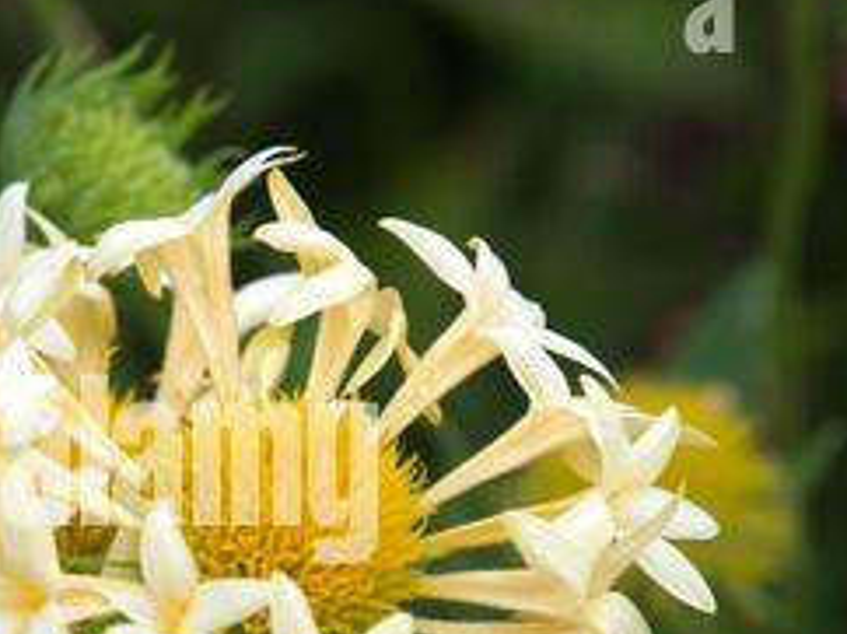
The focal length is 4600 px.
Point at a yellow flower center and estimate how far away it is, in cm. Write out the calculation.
Location: (302, 506)
Edge pixels: (183, 425), (414, 579)
Apparent size = sqrt((414 - 183)^2 + (579 - 425)^2) = 278 px
Real size ≈ 1.8 cm
Depth = focal length * real size / apparent size = 4600 * 1.8 / 278 = 29.8 cm
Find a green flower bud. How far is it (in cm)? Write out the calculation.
Location: (106, 141)
Edge pixels: (1, 138), (215, 159)
Apparent size = sqrt((215 - 1)^2 + (159 - 138)^2) = 215 px
Real size ≈ 1.6 cm
Depth = focal length * real size / apparent size = 4600 * 1.6 / 215 = 34.2 cm
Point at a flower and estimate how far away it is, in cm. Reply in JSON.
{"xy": [246, 499], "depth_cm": 29.8}
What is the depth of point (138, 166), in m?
0.341
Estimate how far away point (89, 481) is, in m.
0.287
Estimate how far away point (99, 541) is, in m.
0.297
